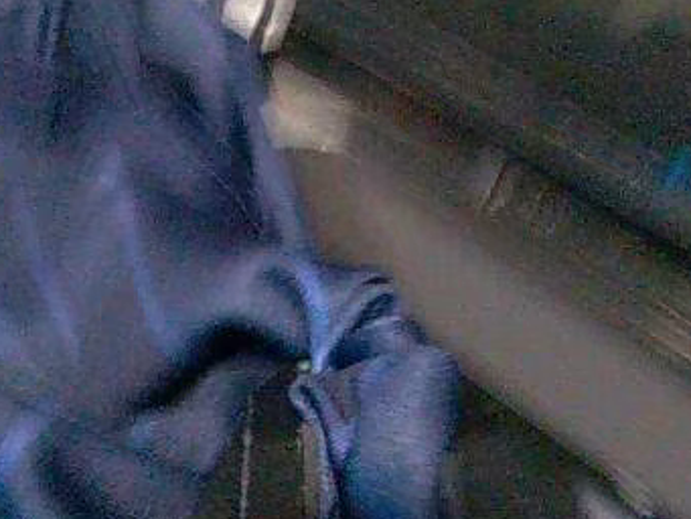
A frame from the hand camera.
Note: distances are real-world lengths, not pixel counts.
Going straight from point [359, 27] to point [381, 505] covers 23.0 cm.
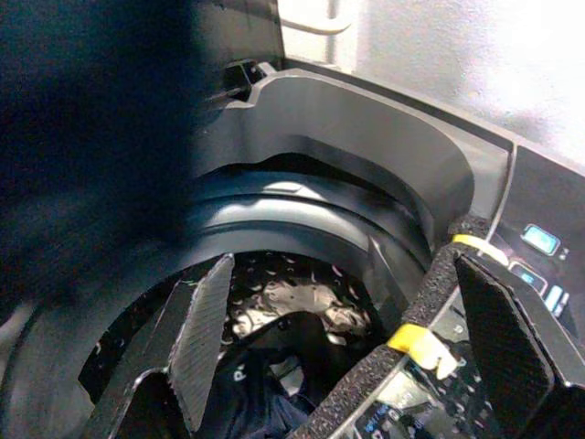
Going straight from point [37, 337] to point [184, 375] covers 34.5 cm.
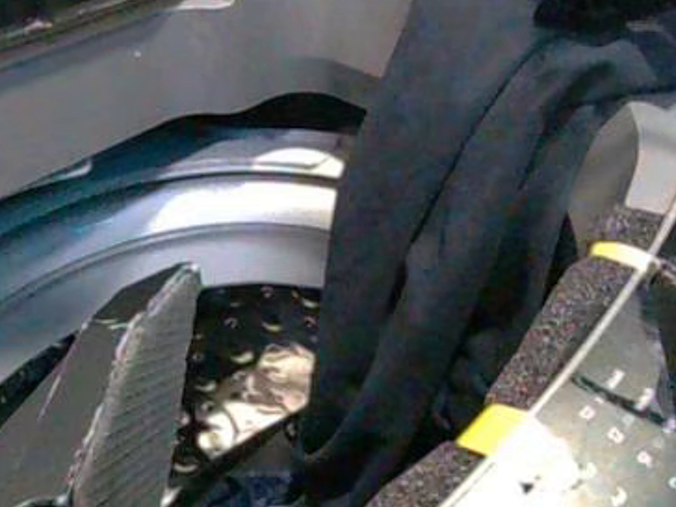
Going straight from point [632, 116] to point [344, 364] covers 18.6 cm.
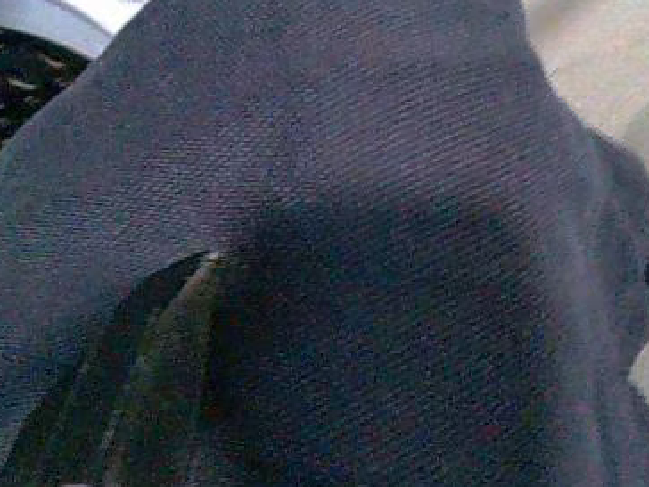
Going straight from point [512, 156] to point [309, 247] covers 3.2 cm.
